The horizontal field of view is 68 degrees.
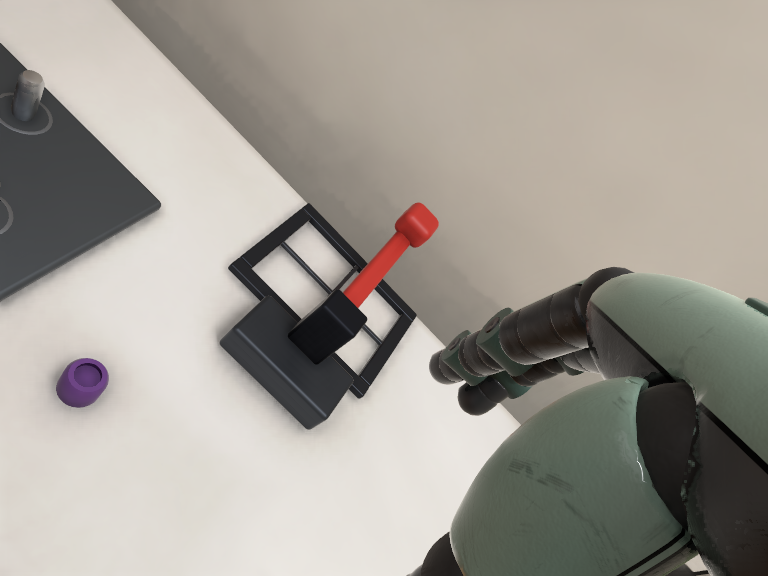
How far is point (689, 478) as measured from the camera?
0.065 metres

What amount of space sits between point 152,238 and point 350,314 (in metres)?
0.171

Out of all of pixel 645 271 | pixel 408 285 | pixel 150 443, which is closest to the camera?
pixel 150 443

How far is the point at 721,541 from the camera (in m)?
0.058

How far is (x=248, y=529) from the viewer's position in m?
0.383

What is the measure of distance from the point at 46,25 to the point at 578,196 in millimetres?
510

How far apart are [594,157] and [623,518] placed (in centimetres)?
53.1

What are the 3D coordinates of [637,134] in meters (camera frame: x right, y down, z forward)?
(0.232, -0.141, 0.520)

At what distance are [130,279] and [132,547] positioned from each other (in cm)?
18.4

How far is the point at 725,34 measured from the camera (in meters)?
0.456

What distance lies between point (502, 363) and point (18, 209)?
370mm

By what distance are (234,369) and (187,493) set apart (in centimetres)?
9.8

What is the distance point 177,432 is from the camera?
0.386m

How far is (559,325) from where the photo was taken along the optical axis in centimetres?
12.5

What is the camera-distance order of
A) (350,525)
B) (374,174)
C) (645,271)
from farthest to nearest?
(374,174)
(645,271)
(350,525)

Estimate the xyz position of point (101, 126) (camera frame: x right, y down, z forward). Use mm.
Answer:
(-234, -134, 470)

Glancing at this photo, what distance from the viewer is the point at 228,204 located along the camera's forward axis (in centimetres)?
51.3

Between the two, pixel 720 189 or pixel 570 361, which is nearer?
pixel 570 361

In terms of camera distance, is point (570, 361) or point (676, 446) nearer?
point (676, 446)

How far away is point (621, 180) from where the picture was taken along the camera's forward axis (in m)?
0.547

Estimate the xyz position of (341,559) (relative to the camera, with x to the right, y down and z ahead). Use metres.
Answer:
(-0.031, 0.198, 0.414)

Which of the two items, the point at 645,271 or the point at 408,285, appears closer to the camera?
the point at 645,271

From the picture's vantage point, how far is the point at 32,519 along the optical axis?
314 millimetres
